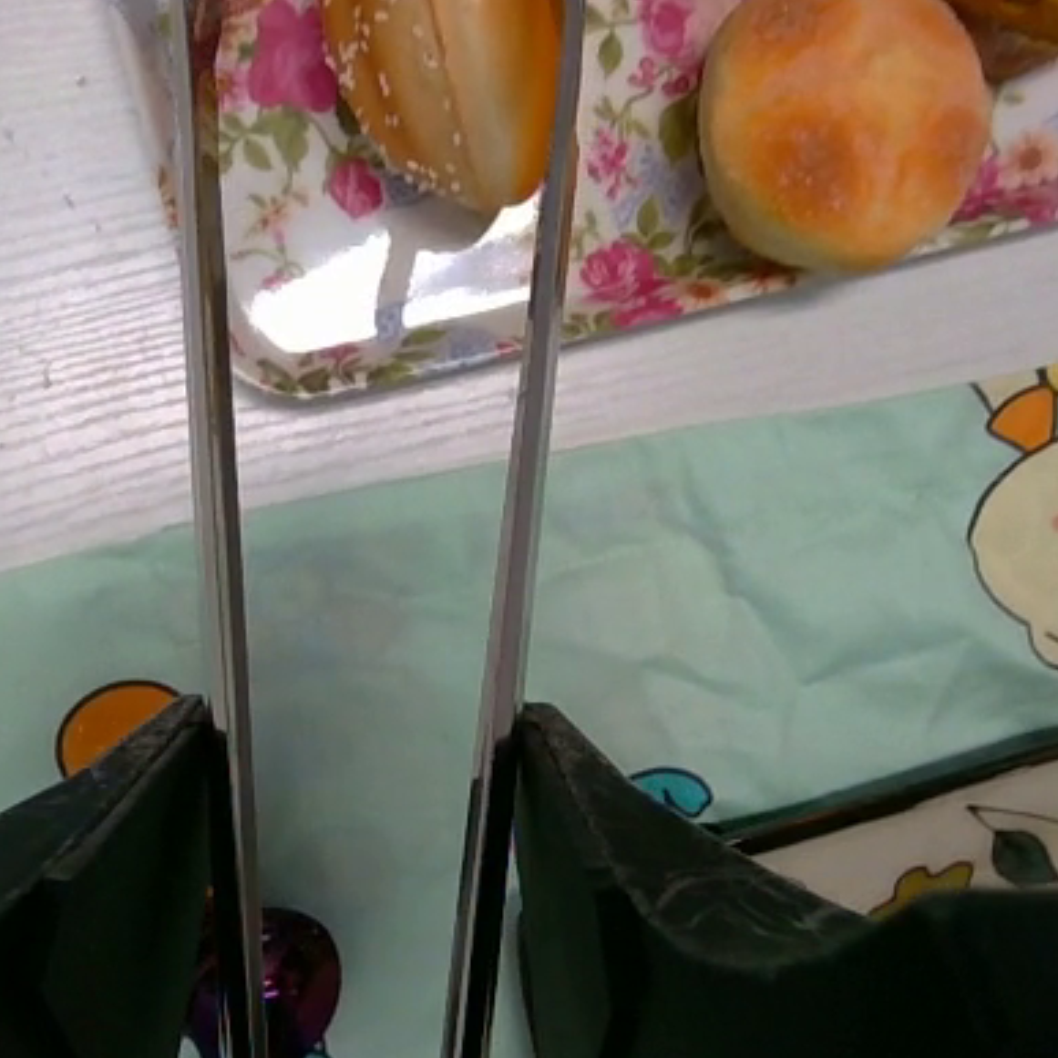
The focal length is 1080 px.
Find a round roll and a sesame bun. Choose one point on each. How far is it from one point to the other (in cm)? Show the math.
Round roll: at (840, 107), depth ≈ 21.8 cm
Sesame bun: at (438, 50), depth ≈ 20.0 cm
Difference across the image ≈ 8.3 cm
Depth difference = 21.8 - 20.0 = 1.8 cm
Total distance = √(difference across the image² + depth difference²) = √(8.3² + 1.8²) = 8.5 cm
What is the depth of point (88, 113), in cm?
23.9
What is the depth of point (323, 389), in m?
0.248
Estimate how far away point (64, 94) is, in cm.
23.8
